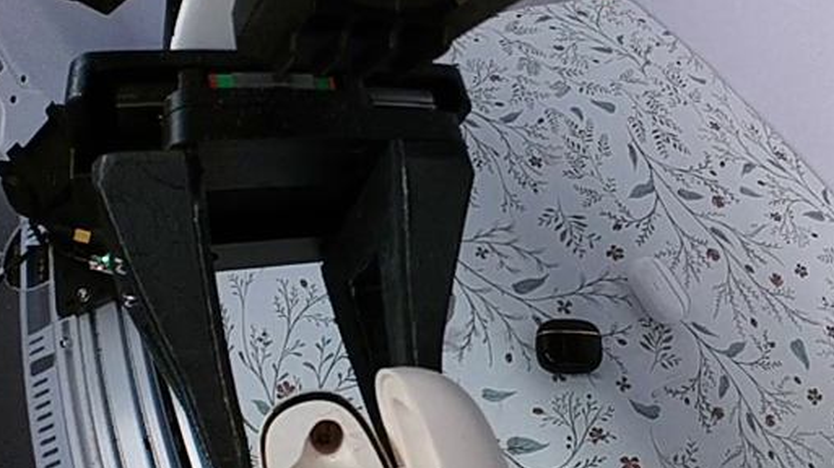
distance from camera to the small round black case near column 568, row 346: 42.8 centimeters
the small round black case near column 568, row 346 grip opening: 5.4 centimeters
